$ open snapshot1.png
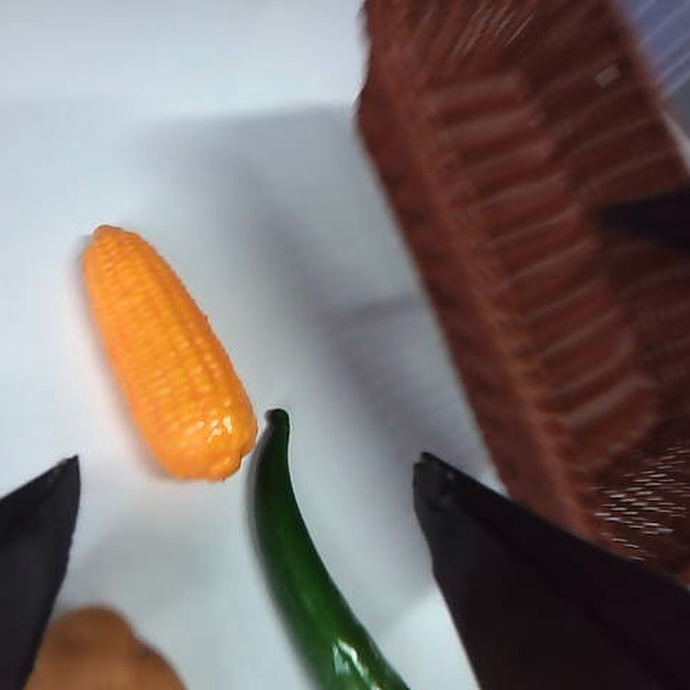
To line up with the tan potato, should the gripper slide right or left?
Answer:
left
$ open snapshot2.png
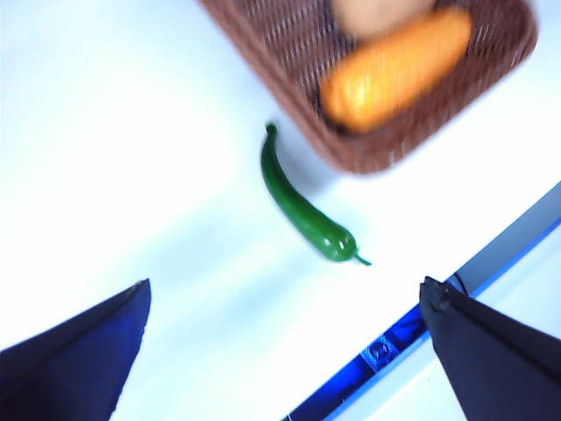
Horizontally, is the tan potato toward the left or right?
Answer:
right
